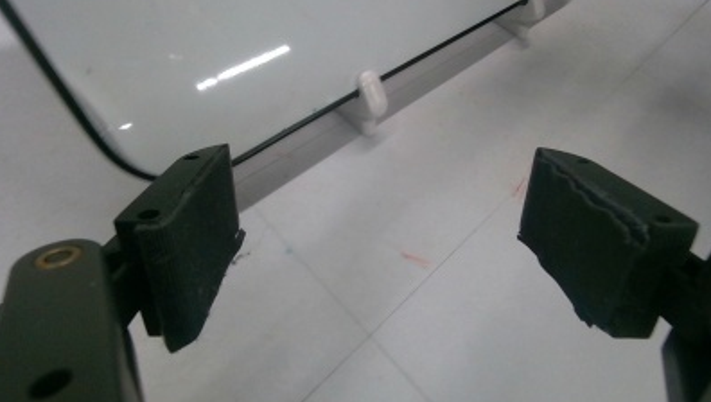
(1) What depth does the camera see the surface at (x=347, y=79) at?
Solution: 18.9 centimetres
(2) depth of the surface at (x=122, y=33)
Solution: 12.9 centimetres
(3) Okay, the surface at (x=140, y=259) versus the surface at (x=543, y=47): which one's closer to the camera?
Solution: the surface at (x=140, y=259)
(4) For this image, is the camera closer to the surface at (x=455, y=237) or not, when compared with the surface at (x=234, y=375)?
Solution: no
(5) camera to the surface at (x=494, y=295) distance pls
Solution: 17.8 centimetres
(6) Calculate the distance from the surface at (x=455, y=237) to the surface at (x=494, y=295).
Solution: 3.2 centimetres
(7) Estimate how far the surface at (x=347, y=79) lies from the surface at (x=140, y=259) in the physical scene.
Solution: 14.1 centimetres
